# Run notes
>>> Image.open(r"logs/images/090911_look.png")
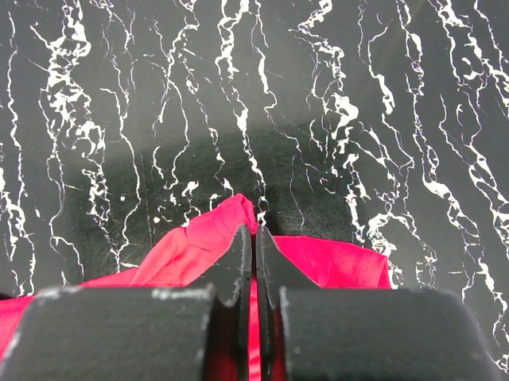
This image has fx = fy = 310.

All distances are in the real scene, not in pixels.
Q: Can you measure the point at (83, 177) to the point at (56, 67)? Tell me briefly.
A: It comes to 6.1 inches.
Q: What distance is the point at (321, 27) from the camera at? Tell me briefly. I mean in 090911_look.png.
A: Close to 15.6 inches.
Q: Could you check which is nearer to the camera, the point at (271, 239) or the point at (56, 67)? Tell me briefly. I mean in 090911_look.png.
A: It's the point at (271, 239).
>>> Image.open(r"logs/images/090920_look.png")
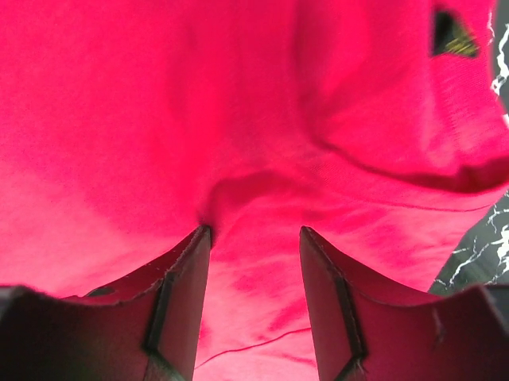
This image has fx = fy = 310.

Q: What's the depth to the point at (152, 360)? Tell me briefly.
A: Maybe 2.8 inches.
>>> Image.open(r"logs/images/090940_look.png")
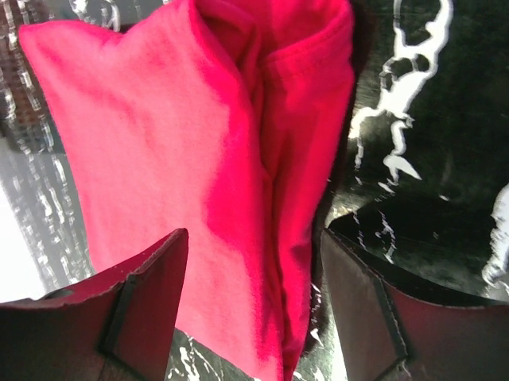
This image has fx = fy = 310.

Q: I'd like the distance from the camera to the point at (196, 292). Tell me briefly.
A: Roughly 7.3 inches.
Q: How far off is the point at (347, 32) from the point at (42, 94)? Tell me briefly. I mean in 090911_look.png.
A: Just about 15.5 inches.
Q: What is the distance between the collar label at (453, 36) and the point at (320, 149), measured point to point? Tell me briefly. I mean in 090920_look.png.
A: Straight line: 2.5 inches.
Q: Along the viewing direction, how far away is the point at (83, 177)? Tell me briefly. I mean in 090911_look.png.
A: Somewhere near 14.5 inches.
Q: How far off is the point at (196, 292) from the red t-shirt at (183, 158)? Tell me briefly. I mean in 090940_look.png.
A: My estimate is 3.3 inches.
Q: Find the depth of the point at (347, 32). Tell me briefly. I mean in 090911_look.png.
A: 15.5 inches from the camera.
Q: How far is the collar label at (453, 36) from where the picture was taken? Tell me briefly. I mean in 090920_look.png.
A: Estimated at 4.5 inches.
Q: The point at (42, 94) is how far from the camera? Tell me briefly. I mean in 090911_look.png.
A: Somewhere near 15.4 inches.
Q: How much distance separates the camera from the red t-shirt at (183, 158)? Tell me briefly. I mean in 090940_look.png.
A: Maybe 6.0 inches.
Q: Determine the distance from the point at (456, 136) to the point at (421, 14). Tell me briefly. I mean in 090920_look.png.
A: It's about 2.2 inches.
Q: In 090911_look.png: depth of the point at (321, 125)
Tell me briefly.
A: 14.7 inches.
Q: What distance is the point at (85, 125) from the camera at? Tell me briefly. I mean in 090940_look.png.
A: 8.3 inches.
